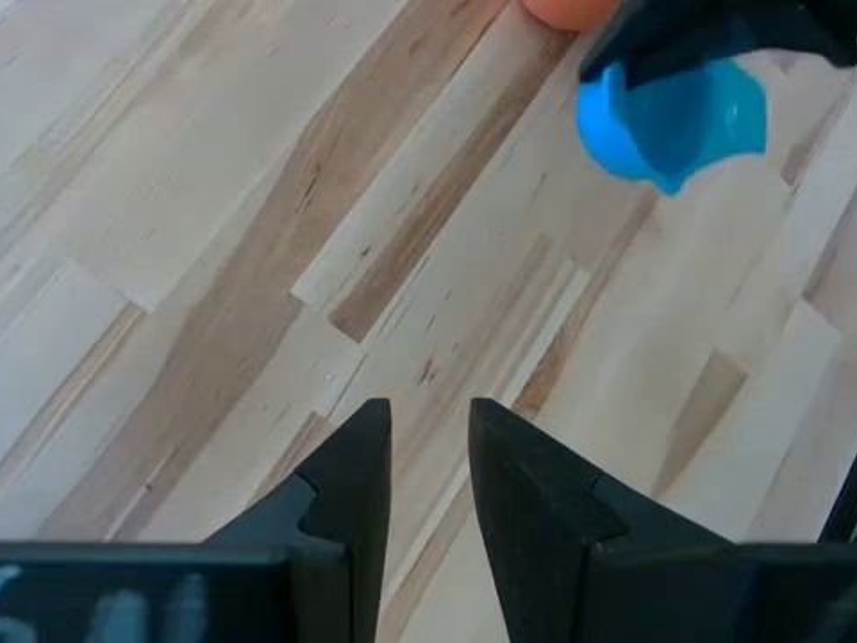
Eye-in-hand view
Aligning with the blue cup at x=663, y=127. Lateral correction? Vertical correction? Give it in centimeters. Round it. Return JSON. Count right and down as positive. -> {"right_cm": 10, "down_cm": -5}
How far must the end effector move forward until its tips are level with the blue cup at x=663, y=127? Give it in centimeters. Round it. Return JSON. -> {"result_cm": 14}
